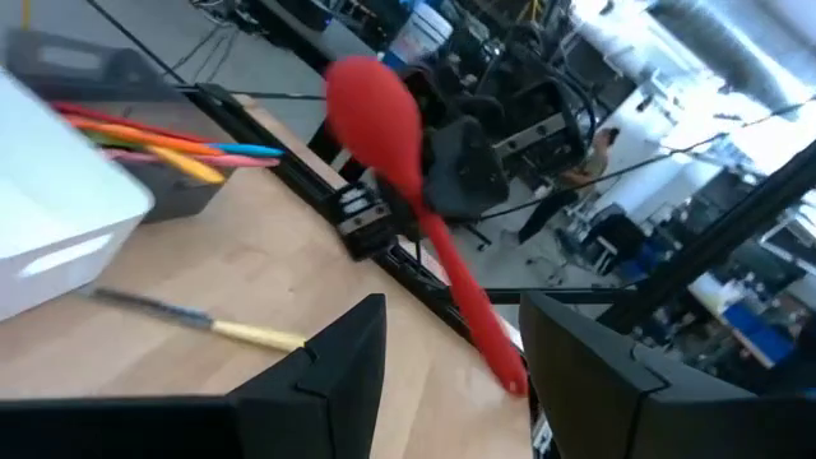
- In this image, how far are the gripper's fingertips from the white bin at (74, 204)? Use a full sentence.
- The distance from the fingertips to the white bin at (74, 204) is 0.357 m.
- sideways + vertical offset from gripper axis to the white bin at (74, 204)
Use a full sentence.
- The in-plane displacement from the gripper axis to the white bin at (74, 204) amounts to 0.281 m to the left and 0.034 m down.
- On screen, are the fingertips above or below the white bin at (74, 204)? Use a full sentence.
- The fingertips appear below the white bin at (74, 204) in the photo.
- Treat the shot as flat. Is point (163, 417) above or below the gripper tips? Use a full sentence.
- Point (163, 417) appears below the gripper tips in the shot.
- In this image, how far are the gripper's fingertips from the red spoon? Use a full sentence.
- The distance from the fingertips to the red spoon is 0.121 m.
